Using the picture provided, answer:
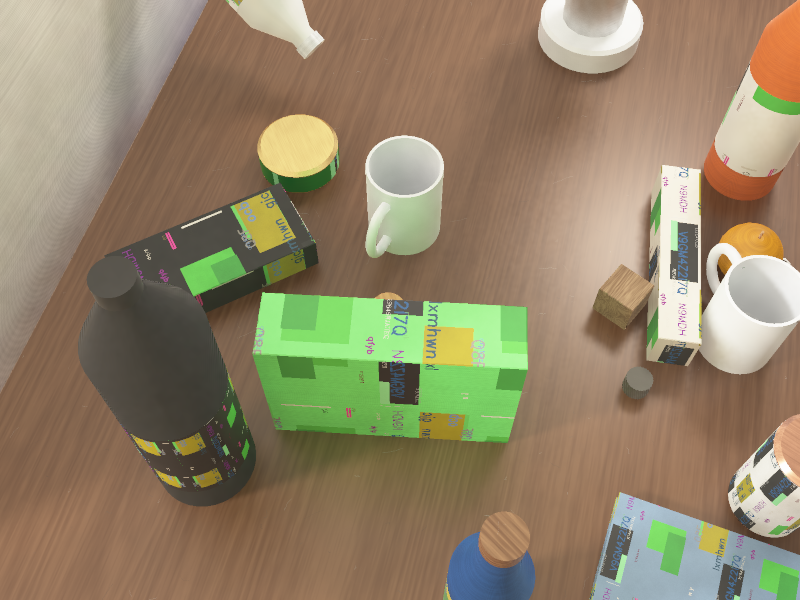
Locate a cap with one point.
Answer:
(637, 382)

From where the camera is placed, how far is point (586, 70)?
1043 mm

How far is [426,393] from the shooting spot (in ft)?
2.434

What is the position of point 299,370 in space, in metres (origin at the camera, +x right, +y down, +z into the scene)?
(-0.079, 0.056, 0.719)

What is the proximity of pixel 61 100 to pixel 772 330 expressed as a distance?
0.724 m

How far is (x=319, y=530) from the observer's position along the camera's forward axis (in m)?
0.785

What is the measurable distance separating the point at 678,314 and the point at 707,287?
0.291 feet

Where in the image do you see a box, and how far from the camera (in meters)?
[391,366], 0.703 meters

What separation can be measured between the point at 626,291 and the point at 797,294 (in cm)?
14.8

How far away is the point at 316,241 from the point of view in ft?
3.068

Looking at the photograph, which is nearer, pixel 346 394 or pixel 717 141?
pixel 346 394

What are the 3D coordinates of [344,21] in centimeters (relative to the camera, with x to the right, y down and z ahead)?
(-6.7, -33.4, 109.4)

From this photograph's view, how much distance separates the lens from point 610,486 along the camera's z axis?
2.639 feet

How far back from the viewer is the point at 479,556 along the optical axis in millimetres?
571

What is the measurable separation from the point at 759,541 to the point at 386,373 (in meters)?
0.348

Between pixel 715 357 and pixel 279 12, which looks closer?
pixel 715 357

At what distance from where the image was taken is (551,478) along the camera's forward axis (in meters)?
0.808

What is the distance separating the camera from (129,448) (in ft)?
2.699

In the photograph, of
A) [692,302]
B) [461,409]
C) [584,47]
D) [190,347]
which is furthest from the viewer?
[584,47]
